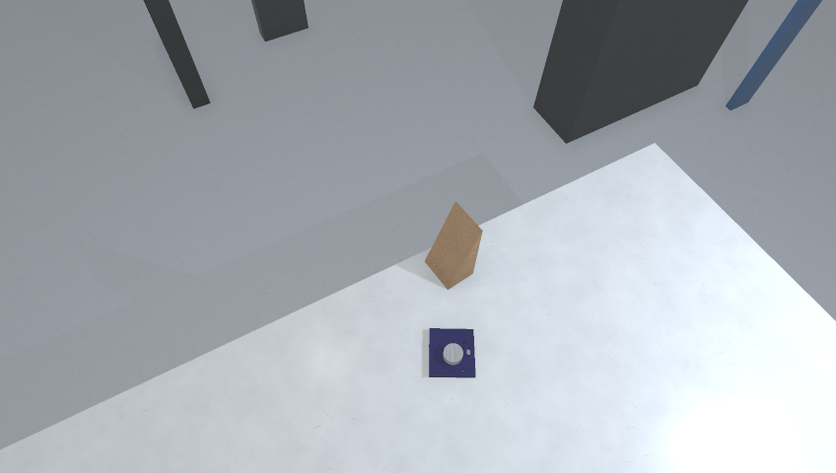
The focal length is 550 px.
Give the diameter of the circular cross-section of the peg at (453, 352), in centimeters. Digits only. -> 4
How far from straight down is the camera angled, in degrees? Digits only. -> 32
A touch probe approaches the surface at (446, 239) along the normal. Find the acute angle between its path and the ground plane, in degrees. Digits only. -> 21
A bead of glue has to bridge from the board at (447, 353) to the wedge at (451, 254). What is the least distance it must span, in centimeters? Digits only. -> 9
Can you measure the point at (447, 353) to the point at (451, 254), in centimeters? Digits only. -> 19
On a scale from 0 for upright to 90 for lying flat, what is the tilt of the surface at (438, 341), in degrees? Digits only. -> 90
